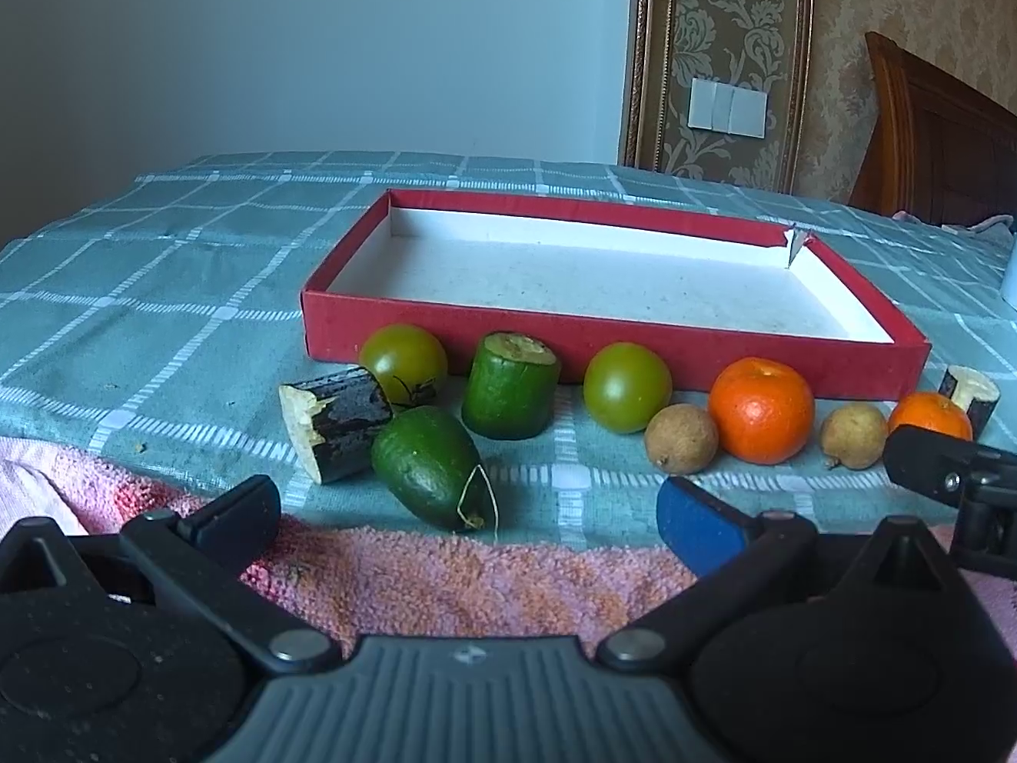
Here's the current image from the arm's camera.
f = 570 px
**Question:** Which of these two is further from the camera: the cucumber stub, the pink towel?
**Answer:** It's the cucumber stub.

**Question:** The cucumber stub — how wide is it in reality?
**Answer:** I'd say 1.3 inches.

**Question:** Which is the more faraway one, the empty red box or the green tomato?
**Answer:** The empty red box lies farther out.

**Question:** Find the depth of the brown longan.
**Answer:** About 7.3 inches from the camera.

